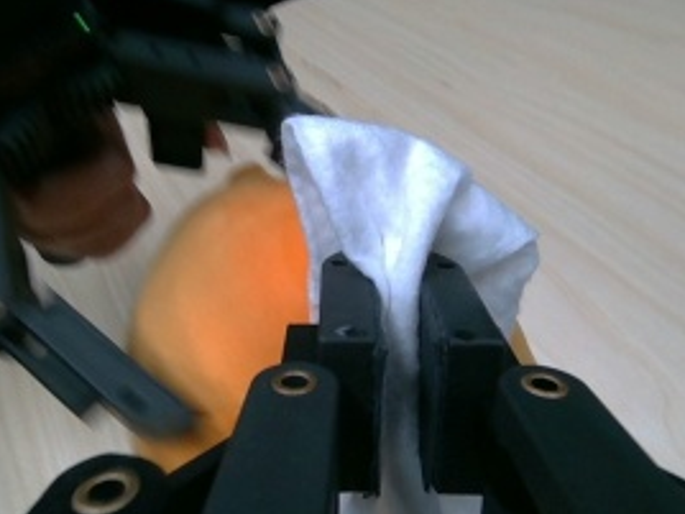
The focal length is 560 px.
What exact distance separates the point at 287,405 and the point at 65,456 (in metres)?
0.221

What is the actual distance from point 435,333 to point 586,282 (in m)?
0.214

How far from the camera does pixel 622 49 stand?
0.401 metres

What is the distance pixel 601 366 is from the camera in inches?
9.29

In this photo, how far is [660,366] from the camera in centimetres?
23.2

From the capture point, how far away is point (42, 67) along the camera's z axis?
0.461ft

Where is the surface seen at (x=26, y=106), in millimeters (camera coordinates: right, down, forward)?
(-83, -40, 143)

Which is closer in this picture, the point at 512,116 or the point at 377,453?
the point at 377,453

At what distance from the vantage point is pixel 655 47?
15.64 inches

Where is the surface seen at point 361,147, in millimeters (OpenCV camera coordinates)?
(4, -22, 113)

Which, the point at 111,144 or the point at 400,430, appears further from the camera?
the point at 111,144

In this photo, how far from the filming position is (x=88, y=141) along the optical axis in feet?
0.589

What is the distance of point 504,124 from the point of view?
14.15 inches

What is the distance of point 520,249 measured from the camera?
12.0cm

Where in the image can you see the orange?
(226, 292)

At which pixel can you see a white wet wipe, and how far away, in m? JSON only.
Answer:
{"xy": [405, 221], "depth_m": 0.100}

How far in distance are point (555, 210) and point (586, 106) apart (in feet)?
0.339

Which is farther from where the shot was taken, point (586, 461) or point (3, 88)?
point (3, 88)

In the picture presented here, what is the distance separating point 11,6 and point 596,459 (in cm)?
16.4
